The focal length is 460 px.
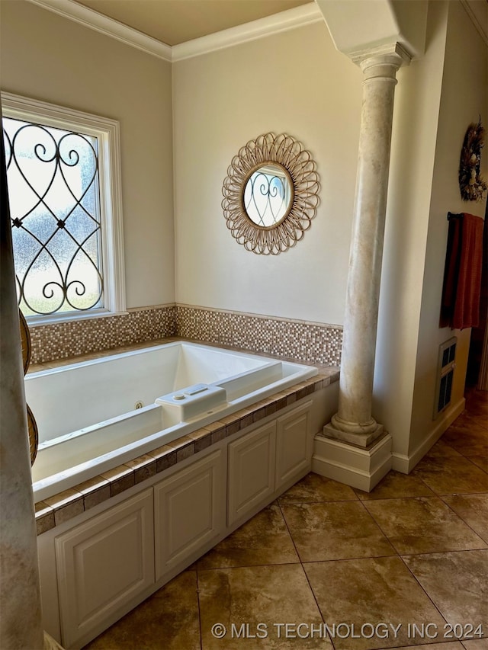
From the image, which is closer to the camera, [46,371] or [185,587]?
[185,587]

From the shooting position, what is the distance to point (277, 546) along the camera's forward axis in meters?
2.19

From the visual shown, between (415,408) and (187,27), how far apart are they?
2990mm

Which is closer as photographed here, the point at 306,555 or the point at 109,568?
the point at 109,568

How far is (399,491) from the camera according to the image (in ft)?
8.83

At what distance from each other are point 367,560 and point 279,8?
322cm

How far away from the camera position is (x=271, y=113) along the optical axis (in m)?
3.16

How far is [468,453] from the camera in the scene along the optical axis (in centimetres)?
321

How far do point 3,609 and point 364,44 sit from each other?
2770 millimetres

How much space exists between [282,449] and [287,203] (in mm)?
1655

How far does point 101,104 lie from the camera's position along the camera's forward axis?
10.1ft

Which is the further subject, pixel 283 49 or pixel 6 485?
pixel 283 49

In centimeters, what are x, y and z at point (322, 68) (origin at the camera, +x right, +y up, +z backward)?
(50, 163, -291)

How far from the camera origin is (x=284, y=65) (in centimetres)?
305

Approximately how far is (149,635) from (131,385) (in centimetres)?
169

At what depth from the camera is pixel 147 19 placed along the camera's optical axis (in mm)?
3029

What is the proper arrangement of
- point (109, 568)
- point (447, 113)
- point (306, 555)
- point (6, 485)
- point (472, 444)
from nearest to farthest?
point (6, 485), point (109, 568), point (306, 555), point (447, 113), point (472, 444)

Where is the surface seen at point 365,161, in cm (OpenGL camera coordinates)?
(67, 91, -254)

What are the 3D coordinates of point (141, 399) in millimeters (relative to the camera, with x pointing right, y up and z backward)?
(-714, -520, -3184)

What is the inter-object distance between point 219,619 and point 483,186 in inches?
127

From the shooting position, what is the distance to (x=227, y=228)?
11.4 ft

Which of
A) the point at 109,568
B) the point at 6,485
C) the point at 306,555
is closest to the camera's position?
the point at 6,485

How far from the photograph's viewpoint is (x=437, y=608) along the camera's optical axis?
1842mm
